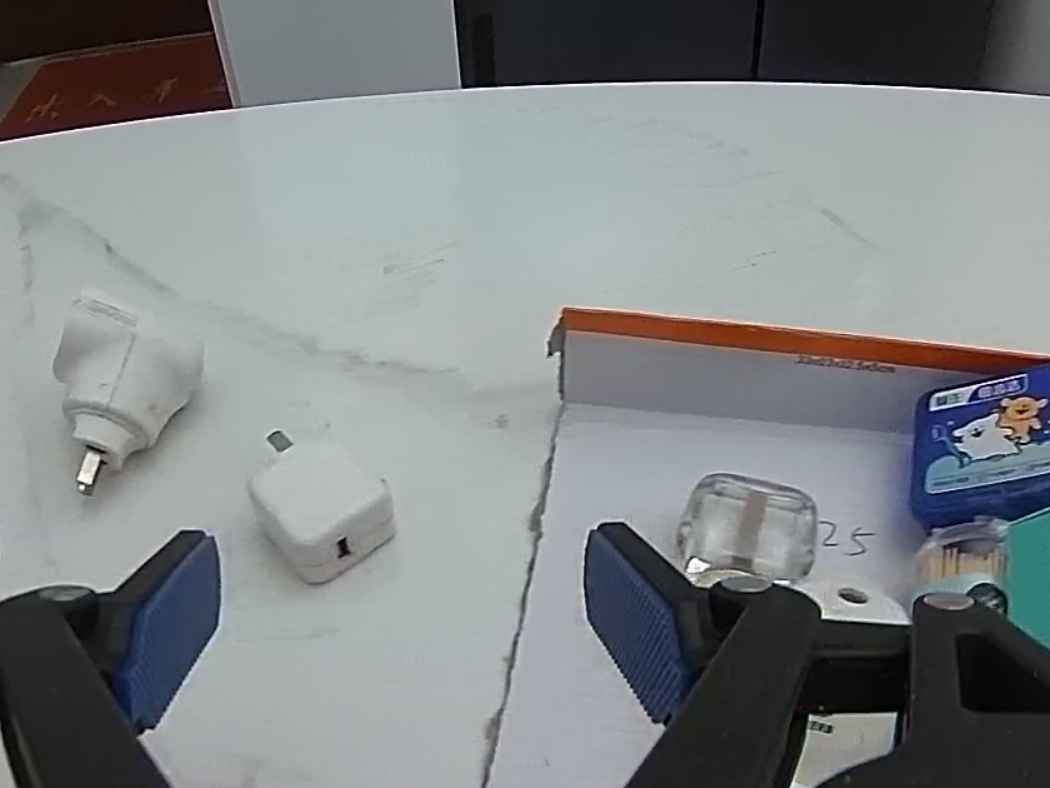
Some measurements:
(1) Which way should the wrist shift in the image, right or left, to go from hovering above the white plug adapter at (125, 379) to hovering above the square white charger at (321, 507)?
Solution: right
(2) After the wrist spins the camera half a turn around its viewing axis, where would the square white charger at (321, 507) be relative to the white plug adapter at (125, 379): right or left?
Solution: left
